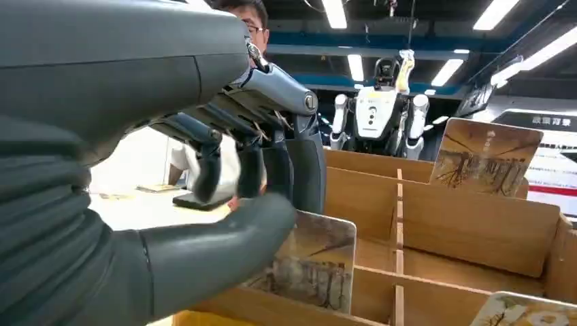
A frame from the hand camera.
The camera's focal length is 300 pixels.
Tell me how far into the scene the point at (357, 130) sits, measured from the camera.
205.9 cm.
Give me the range from the camera to the point at (453, 165).
20.6 cm.
Report the depth value at the point at (429, 246).
22.4 cm.
closest to cam between the point at (451, 236) and the point at (383, 78)?
The point at (451, 236).
What's the camera's distance to the point at (394, 116)?
195.9 cm.
what is distance of the point at (487, 162) to the camera
19.7 cm.
